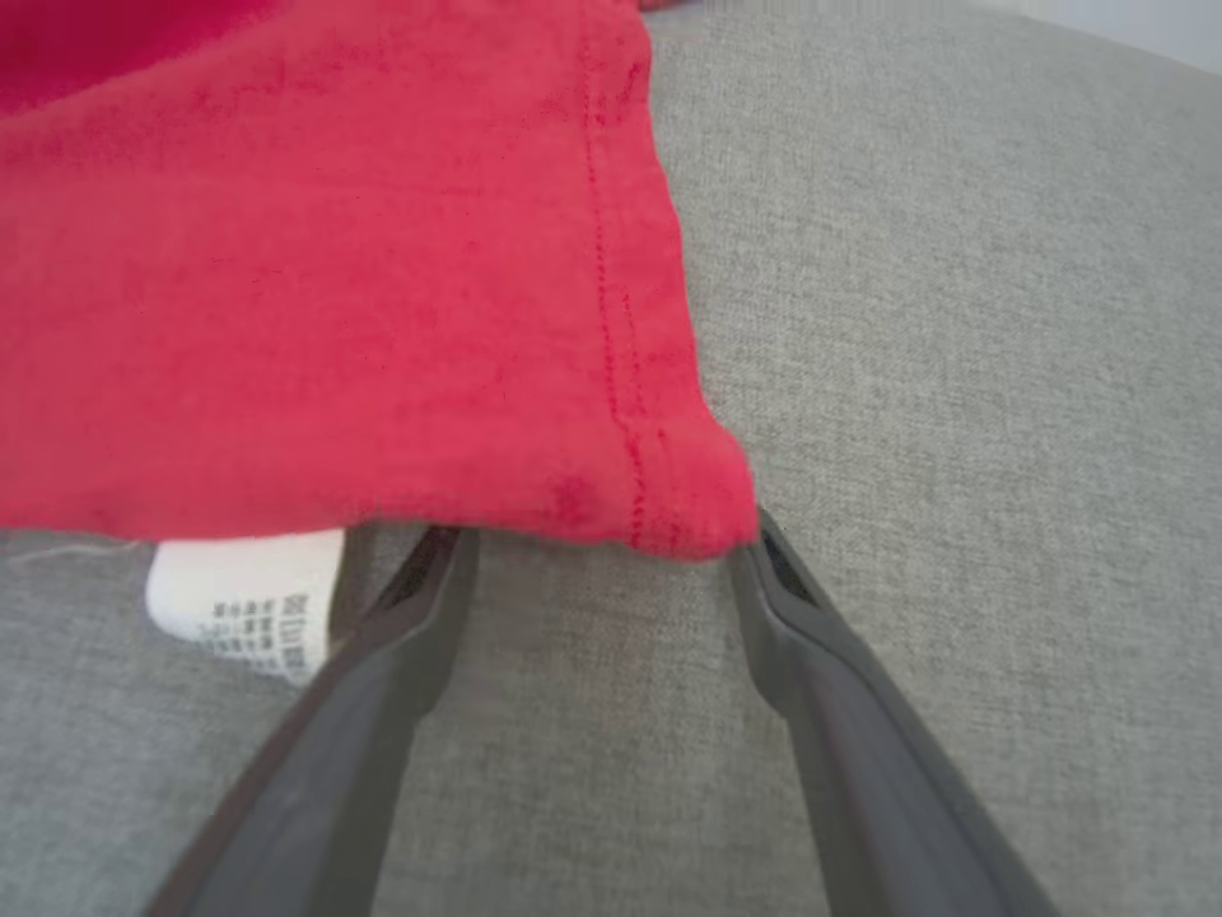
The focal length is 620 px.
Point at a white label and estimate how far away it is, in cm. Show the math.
Pixel: (239, 590)
Endpoints: (146, 582), (330, 609)
Span in the image = √((330 - 146)² + (609 - 582)²) = 186 px
Actual span ≈ 2.7 cm
Distance from the camera = focal length · actual span / span in the image = 620 · 2.7 / 186 = 9.0 cm
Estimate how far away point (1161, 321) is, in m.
0.147
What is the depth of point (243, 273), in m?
0.113
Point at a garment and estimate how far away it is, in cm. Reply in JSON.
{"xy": [245, 269], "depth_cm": 11.3}
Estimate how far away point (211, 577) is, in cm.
8.7
